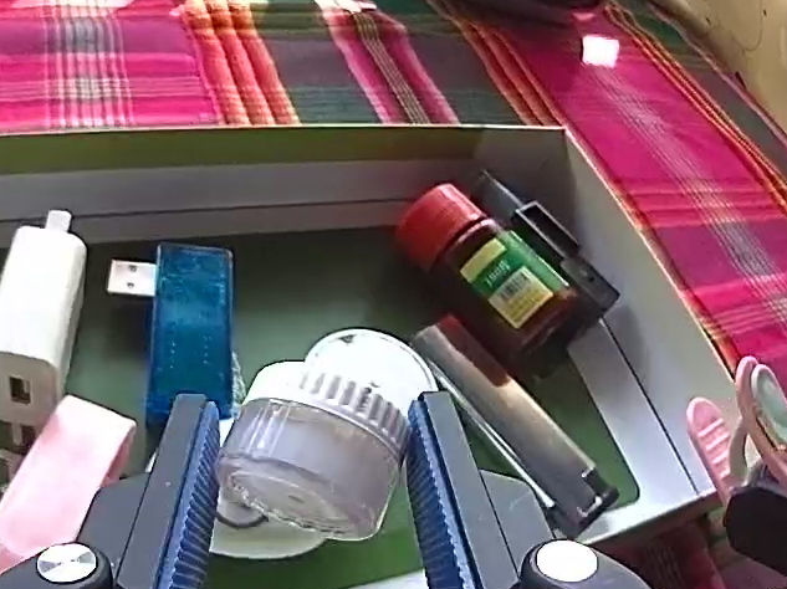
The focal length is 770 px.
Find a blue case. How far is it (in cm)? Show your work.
Position in the image: (194, 278)
Opposite edges: (149, 339), (230, 339)
Apparent span = 230 − 149 = 81 px
Real span ≈ 2.1 cm
Distance from the camera = focal length × real span / apparent span = 770 × 2.1 / 81 = 20.0 cm
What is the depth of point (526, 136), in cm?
27.4
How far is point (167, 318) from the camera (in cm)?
20.1
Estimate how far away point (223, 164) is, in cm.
23.9
